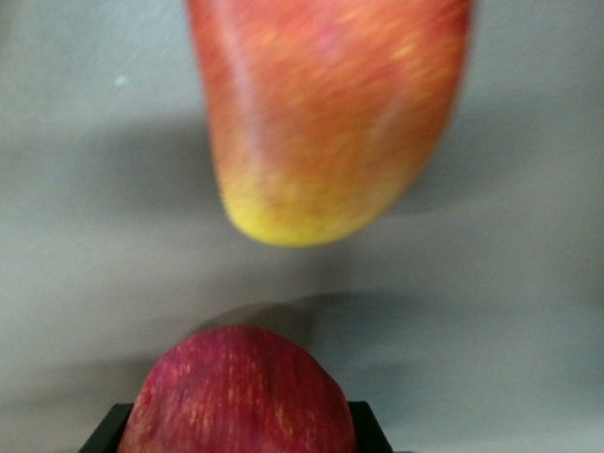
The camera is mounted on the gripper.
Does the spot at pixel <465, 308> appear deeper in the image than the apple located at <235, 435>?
Yes
